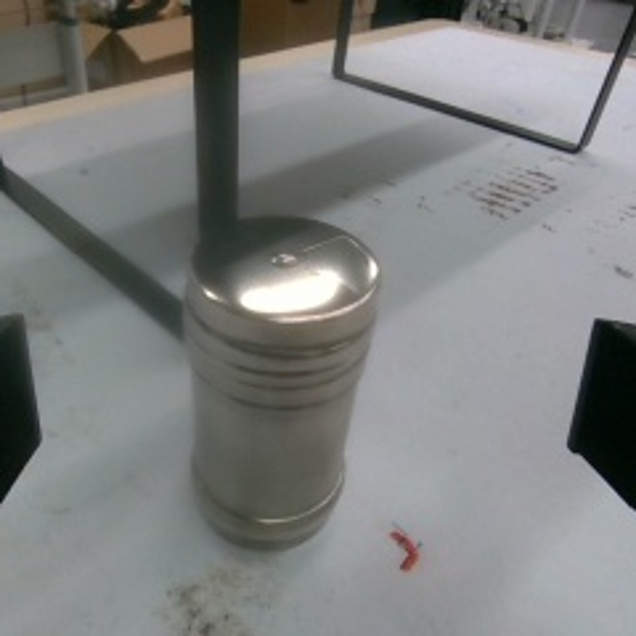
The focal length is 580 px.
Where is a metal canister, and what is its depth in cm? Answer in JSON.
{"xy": [284, 274], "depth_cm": 11.5}
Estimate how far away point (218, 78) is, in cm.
14.9
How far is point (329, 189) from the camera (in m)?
0.32
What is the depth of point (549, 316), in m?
0.24
